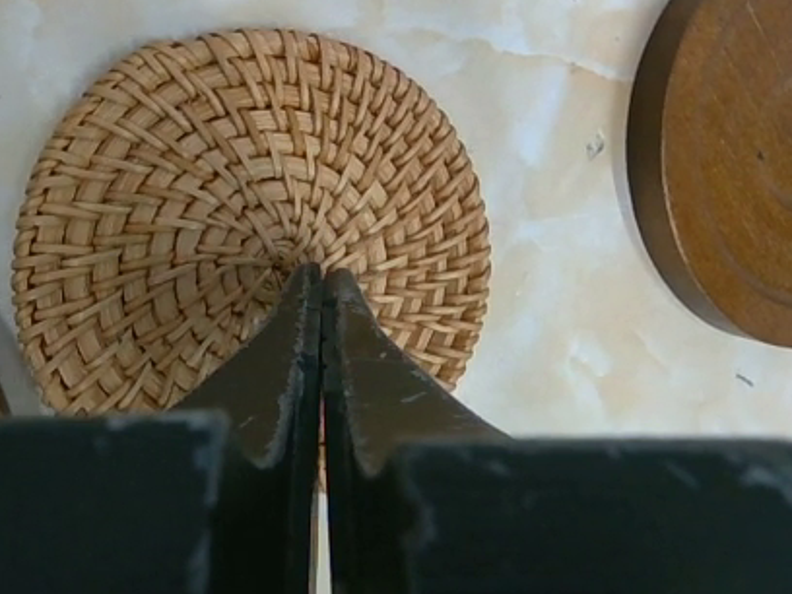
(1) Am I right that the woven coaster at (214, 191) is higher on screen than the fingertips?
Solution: Yes
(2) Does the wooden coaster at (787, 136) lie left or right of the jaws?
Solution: Right
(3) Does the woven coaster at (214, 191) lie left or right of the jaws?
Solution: Left
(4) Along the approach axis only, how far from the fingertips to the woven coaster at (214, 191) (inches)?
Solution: 0.4 in
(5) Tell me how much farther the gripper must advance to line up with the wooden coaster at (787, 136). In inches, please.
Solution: 2.3 in
